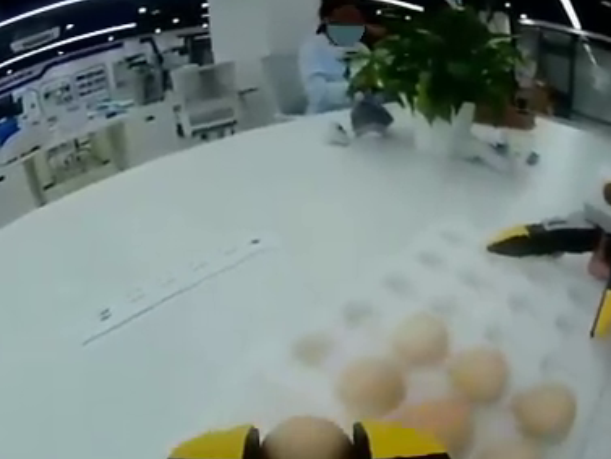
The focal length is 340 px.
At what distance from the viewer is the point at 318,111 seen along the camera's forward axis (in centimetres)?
166.4

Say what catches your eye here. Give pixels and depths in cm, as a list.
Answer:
- table (91, 276): 38.9 cm
- tan egg (307, 454): 9.0 cm
- plant (440, 62): 57.1 cm

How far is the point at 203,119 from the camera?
99.48 inches

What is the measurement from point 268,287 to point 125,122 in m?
2.401

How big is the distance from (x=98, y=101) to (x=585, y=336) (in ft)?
20.029

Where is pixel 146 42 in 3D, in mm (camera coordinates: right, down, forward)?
(-2508, -3087, 4537)

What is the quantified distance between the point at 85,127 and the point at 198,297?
275.8 cm

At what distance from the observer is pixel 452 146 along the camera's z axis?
2.245 feet

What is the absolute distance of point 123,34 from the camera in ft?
14.307

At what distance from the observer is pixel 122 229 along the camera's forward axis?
50.7cm

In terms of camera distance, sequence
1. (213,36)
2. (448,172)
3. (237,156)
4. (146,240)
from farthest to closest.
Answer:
(213,36) → (237,156) → (448,172) → (146,240)

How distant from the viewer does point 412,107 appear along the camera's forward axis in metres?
0.675

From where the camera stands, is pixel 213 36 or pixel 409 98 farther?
pixel 213 36

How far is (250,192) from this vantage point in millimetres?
585

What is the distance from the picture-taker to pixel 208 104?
2537 millimetres

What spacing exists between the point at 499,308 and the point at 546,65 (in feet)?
20.744

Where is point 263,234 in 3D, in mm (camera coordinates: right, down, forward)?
(-55, 6, 446)

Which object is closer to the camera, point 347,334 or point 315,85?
point 347,334
